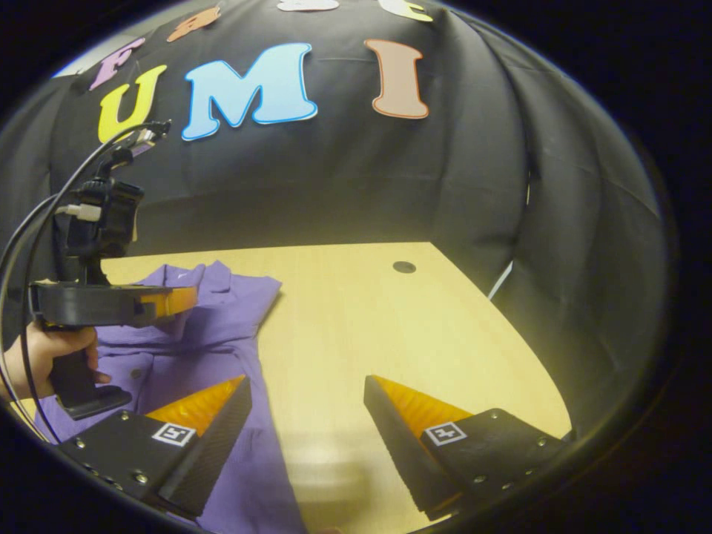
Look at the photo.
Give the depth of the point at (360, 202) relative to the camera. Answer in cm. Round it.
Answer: Close to 56 cm.
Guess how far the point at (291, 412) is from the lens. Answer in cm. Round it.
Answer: That's 20 cm.
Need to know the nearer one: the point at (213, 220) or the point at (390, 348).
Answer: Closer: the point at (390, 348)
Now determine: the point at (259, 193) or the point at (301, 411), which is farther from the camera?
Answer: The point at (259, 193) is the farther one.
